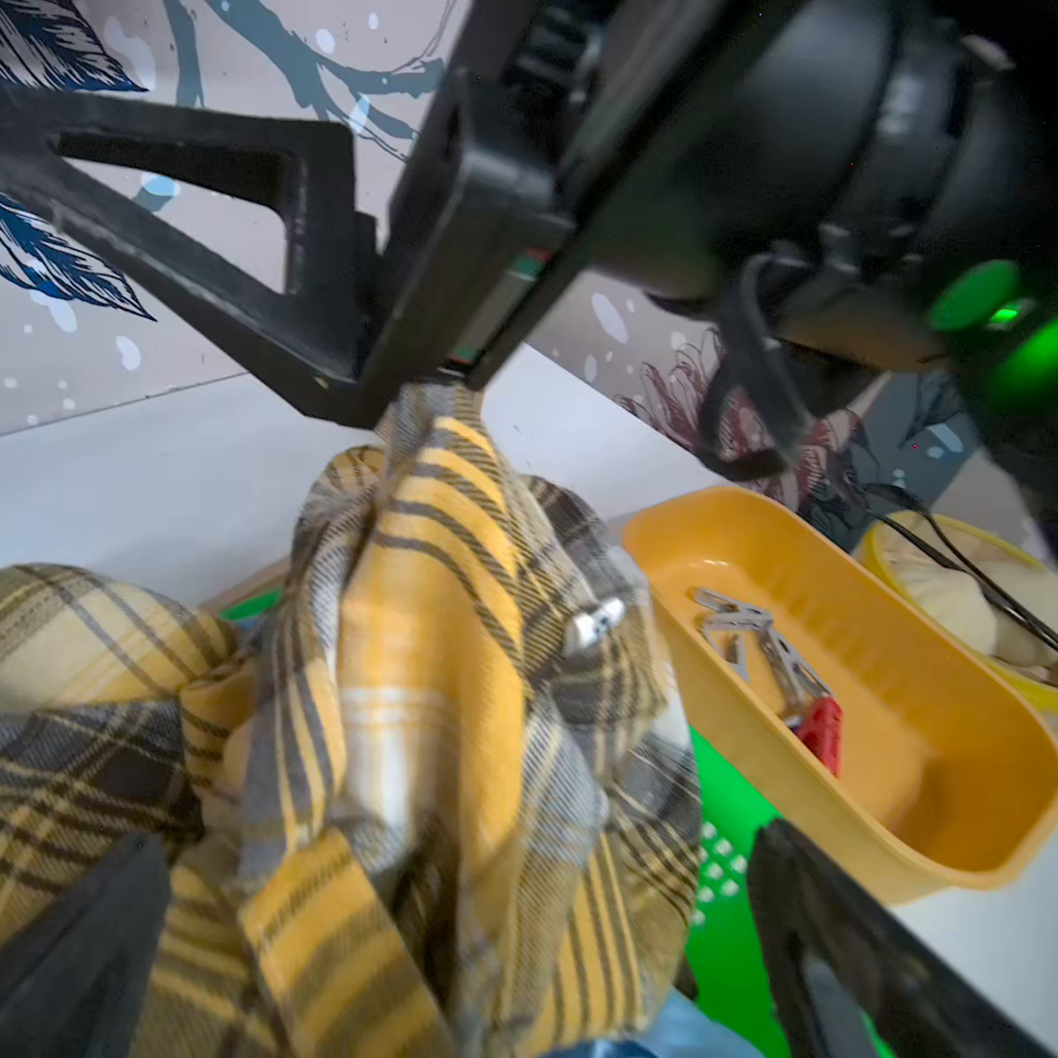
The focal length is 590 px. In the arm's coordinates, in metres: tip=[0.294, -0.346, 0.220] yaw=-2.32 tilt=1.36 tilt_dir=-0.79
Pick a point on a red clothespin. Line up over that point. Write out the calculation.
Red clothespin: at (819, 728)
Where the gripper would land: below the picture
Error right in the picture ≈ 0.256 m
Error up in the picture ≈ 0.155 m
Picture right, in the arm's axes = (cos(yaw), sin(yaw)) = (cos(-2.32), sin(-2.32)) = (-0.681, -0.732)
Picture up, in the arm's axes = (-sin(yaw), cos(yaw)) = (0.732, -0.681)
Move = error right * picture right + error up * picture up = 0.256 * (-0.681, -0.732) + 0.155 * (0.732, -0.681) = (-0.061, -0.293) m
Target = tip + move = (0.294, -0.346) + (-0.061, -0.293) = (0.233, -0.639) m
Distance to move = sqrt((-0.061)^2 + (-0.293)^2) = 0.299 m
Lined up to begin with (within 0.02 m)? 0.299 >= 0.02, so no
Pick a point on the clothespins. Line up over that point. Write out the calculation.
Clothespins: at (786, 660)
Where the gripper would land: below the picture
Error right in the picture ≈ 0.266 m
Error up in the picture ≈ 0.209 m
Picture right, in the arm's axes = (cos(yaw), sin(yaw)) = (cos(-2.32), sin(-2.32)) = (-0.681, -0.732)
Picture up, in the arm's axes = (-sin(yaw), cos(yaw)) = (0.732, -0.681)
Move = error right * picture right + error up * picture up = 0.266 * (-0.681, -0.732) + 0.209 * (0.732, -0.681) = (-0.028, -0.337) m
Target = tip + move = (0.294, -0.346) + (-0.028, -0.337) = (0.266, -0.683) m
Distance to move = sqrt((-0.028)^2 + (-0.337)^2) = 0.338 m
Lined up to begin with (within 0.02 m)? 0.338 >= 0.02, so no
